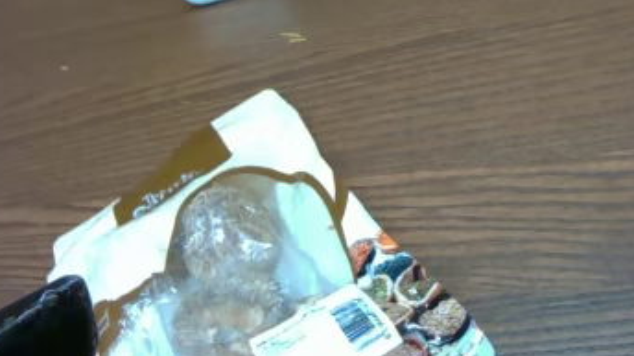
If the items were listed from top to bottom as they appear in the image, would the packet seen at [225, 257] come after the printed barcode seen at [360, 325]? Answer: no
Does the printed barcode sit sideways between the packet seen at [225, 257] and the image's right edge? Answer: yes
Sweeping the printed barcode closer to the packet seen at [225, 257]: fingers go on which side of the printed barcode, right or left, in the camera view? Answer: right
